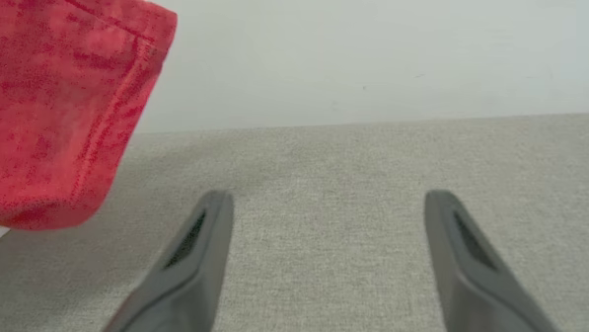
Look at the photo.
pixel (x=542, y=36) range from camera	0.56 metres
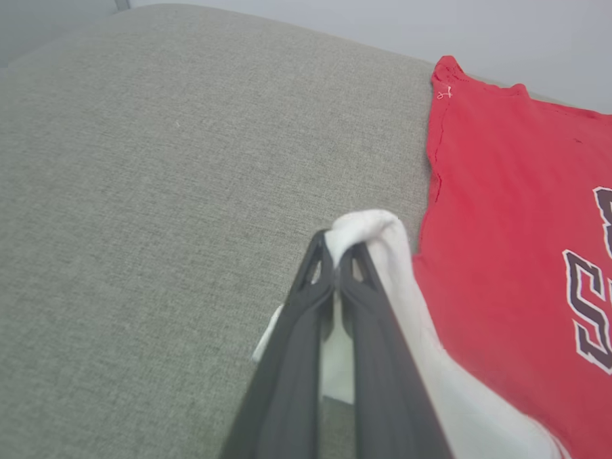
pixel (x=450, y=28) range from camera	0.48 metres
